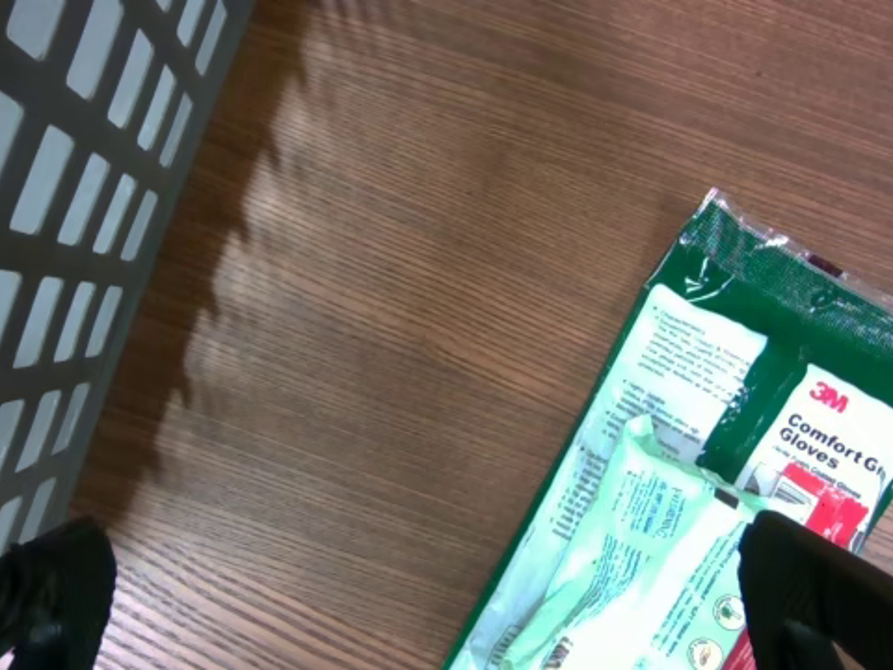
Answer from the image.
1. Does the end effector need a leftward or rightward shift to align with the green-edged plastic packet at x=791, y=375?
Right
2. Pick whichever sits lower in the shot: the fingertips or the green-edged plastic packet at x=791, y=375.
The fingertips
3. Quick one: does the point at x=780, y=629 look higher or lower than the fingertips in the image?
Lower
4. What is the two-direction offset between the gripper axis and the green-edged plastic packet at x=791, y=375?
Right by 0.154 metres / down by 0.054 metres
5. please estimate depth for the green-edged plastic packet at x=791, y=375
0.253 metres
